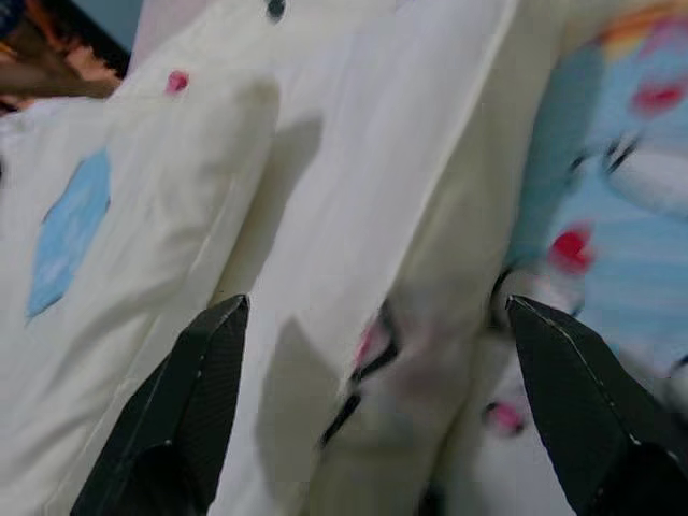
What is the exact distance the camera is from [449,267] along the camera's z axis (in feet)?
0.41

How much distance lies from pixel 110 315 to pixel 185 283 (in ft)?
0.10

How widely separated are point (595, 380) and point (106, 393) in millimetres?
154

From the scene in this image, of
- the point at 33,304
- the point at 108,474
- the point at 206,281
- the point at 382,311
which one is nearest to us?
the point at 108,474

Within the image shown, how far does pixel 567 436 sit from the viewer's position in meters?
0.08

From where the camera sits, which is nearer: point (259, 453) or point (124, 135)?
point (259, 453)

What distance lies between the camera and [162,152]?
0.645 feet

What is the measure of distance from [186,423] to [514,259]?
0.373 ft

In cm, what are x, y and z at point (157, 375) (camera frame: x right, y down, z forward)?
(-3.3, 2.1, 7.8)

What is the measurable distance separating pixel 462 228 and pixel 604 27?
0.11m

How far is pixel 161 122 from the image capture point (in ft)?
0.70

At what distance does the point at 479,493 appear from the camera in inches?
4.75

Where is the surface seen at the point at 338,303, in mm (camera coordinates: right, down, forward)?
(-2, 14, 125)

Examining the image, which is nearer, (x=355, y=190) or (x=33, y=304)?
(x=355, y=190)

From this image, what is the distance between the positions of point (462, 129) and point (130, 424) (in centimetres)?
11.0

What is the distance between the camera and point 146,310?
16.5 centimetres

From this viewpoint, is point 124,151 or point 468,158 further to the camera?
point 124,151

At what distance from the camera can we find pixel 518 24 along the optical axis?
14.9cm

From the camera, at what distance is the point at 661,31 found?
15.6cm

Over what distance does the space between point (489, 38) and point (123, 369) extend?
0.17 m

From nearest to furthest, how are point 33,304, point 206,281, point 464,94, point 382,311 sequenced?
point 382,311 < point 464,94 < point 206,281 < point 33,304

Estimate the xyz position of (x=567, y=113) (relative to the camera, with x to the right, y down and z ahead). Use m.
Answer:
(0.081, -0.052, 0.161)

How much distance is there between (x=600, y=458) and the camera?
0.239 ft
